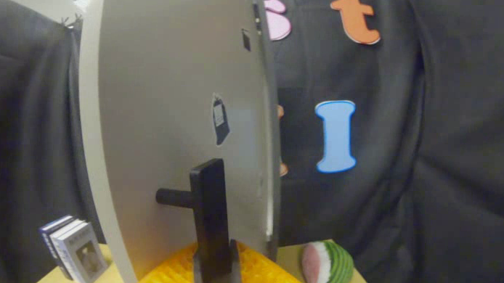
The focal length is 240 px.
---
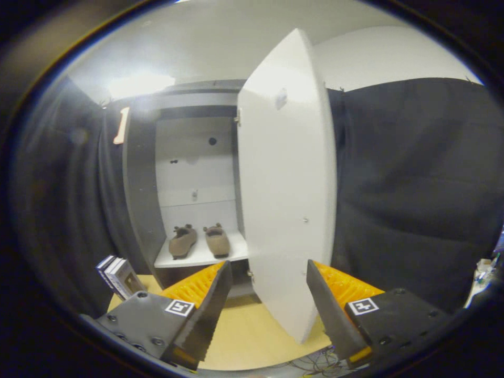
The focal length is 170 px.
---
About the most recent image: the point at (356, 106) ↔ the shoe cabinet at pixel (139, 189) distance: 136 centimeters
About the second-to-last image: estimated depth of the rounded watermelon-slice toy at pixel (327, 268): 64 centimeters
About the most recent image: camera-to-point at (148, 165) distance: 59 centimeters
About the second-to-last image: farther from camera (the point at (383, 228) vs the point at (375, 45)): The point at (383, 228)
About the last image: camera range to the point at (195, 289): 9 centimeters
